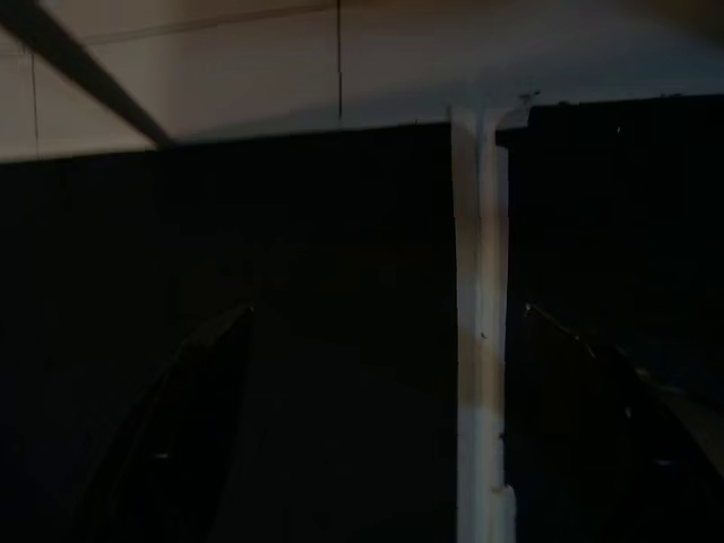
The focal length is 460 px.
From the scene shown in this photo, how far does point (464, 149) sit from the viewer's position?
2.054 feet

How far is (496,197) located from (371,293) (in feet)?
0.69

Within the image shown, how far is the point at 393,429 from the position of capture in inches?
25.08

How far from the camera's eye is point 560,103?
23.72 inches

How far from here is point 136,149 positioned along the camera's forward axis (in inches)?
28.79

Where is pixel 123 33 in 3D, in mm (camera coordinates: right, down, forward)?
(-392, -378, 749)

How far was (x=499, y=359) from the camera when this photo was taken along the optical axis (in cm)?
61.6

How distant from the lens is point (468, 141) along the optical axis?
624 millimetres

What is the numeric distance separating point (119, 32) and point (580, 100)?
714 mm

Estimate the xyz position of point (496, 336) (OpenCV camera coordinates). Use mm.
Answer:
(171, 92, 610)

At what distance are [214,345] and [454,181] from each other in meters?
0.58

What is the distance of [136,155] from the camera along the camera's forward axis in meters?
0.73

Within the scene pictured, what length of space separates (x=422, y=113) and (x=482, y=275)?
9.31 inches

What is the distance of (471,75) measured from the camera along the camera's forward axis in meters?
0.63

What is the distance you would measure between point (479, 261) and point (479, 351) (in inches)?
4.68

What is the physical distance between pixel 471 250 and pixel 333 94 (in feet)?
0.99

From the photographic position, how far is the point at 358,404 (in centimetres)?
65.2

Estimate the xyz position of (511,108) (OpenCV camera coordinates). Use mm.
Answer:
(193, -210, 613)
